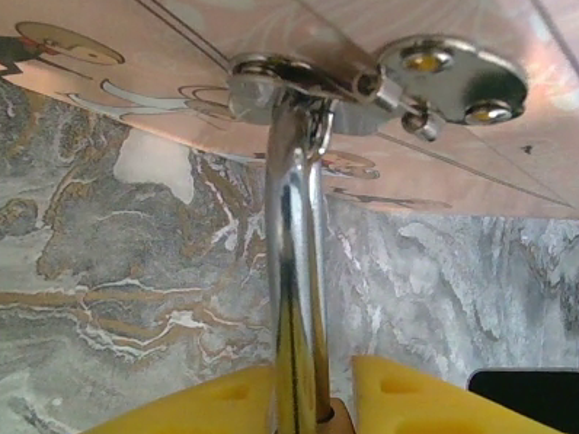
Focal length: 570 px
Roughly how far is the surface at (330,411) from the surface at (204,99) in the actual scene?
Approx. 5.1 centimeters
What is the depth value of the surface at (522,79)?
Approx. 6.2 centimeters
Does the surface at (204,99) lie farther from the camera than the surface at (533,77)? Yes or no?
Yes
